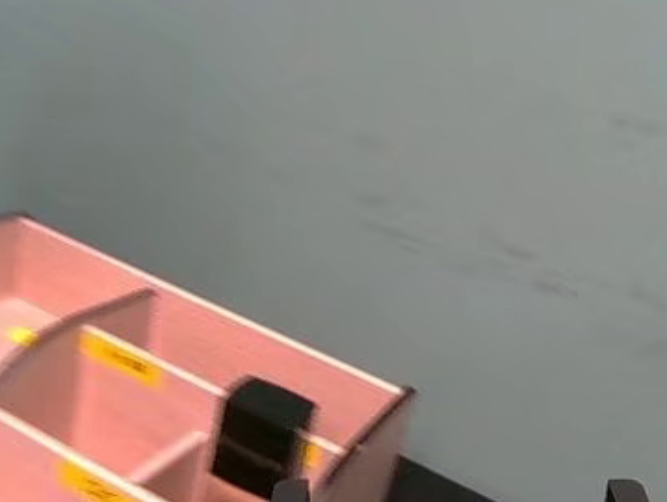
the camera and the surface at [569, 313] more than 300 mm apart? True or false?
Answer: True
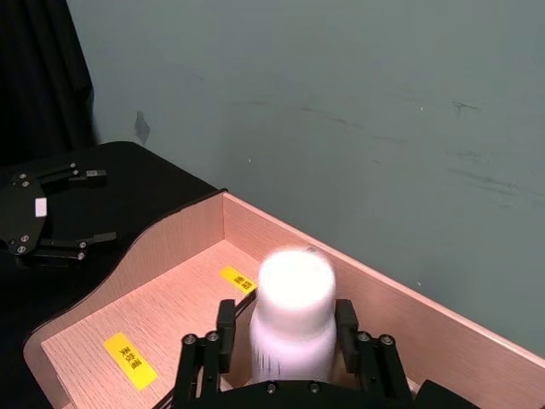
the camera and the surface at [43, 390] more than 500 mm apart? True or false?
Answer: False
